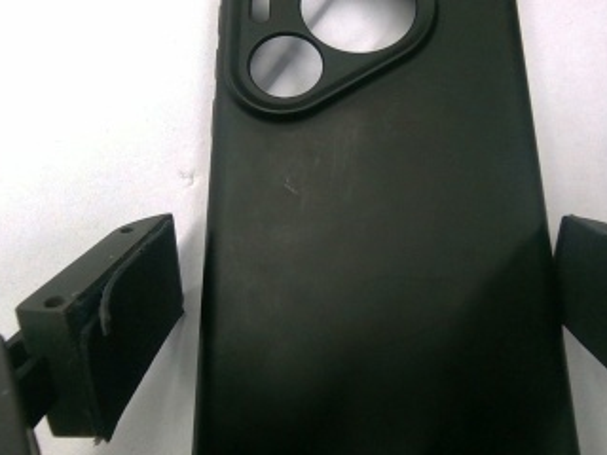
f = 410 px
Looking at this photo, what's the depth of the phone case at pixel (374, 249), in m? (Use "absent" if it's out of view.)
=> About 0.082 metres
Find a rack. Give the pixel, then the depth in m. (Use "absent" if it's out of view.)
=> absent
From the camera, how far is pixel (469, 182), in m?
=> About 0.092 metres
